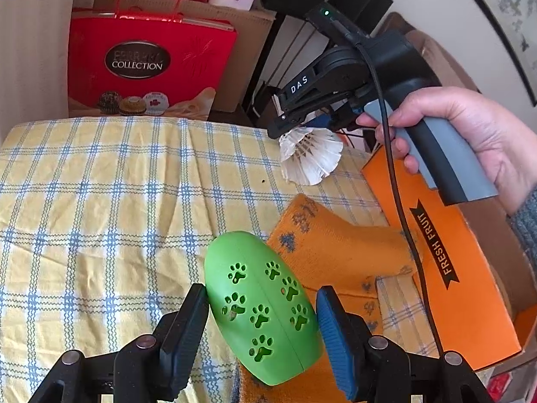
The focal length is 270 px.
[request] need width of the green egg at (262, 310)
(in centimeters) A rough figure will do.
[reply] 4 cm
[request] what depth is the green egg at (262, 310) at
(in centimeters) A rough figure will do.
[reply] 10 cm or so.
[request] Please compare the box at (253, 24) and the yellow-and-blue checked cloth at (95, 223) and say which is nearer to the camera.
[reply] Should be the yellow-and-blue checked cloth.
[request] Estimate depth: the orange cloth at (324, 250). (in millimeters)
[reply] About 176 mm.
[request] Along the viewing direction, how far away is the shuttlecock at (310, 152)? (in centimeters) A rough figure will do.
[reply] The camera is 28 cm from the shuttlecock at (310, 152).
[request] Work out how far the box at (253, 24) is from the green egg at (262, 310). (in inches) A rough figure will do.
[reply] Estimated: 22 in.
